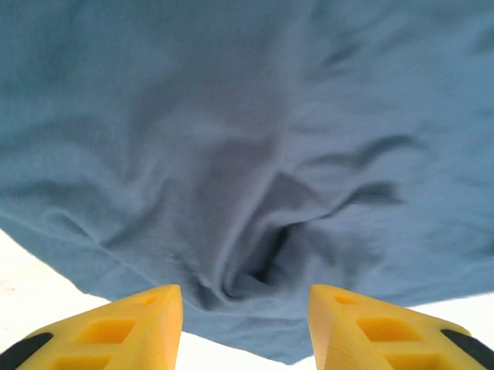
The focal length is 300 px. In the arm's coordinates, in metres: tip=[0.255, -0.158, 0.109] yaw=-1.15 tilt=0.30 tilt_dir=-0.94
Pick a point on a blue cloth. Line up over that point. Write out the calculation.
Blue cloth: at (242, 152)
Going straight down, the gripper lands at: (197, 191)
Gap right in the image: about 0.026 m
Gap up in the image: about 0.021 m
Image right, in the arm's axes = (cos(yaw), sin(yaw)) = (cos(-1.15), sin(-1.15)) = (0.408, -0.913)
Image up, in the arm's axes = (-sin(yaw), cos(yaw)) = (0.913, 0.408)
Move = gap right * image right + gap up * image up = 0.026 * (0.408, -0.913) + 0.021 * (0.913, 0.408) = (0.030, -0.015) m
Goal = tip + move = (0.255, -0.158) + (0.030, -0.015) = (0.285, -0.173) m
Length of the move = sqrt(0.030^2 + (-0.015)^2) = 0.034 m
Lined up before moving (within 0.02 m)? 0.034 >= 0.02, so no
